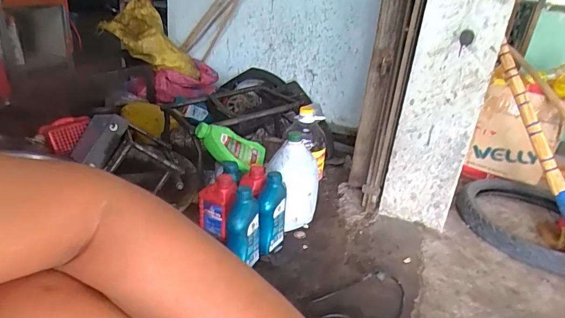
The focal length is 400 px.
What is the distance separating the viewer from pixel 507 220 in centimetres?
146.6

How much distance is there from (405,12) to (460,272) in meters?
0.77

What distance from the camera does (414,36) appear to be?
1157 millimetres

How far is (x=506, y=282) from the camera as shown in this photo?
3.786ft

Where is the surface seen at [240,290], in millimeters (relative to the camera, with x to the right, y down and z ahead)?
(-31, 99, 301)

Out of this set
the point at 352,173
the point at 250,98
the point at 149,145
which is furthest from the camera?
the point at 250,98

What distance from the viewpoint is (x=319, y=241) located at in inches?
49.09

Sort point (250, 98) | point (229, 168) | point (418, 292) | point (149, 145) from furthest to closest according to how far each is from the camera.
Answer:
point (250, 98) → point (149, 145) → point (229, 168) → point (418, 292)

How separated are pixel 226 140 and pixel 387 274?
0.59 metres

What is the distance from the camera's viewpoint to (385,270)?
108.8 cm

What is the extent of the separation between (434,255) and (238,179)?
2.062 feet

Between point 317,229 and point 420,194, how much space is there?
351mm

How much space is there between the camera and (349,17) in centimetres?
177.5

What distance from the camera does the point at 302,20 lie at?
6.029 ft

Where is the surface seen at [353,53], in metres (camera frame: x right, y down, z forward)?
(0.328, -0.490, 1.854)

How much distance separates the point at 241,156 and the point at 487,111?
3.470ft

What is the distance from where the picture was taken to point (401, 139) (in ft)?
4.18

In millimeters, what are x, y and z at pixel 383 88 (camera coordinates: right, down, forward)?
(323, -228, 1289)

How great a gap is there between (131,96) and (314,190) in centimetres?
101.2

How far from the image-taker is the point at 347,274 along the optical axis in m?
1.10

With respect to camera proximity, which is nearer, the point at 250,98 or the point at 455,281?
the point at 455,281

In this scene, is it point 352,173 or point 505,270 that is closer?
point 505,270

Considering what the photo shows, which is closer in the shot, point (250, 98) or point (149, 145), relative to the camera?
point (149, 145)
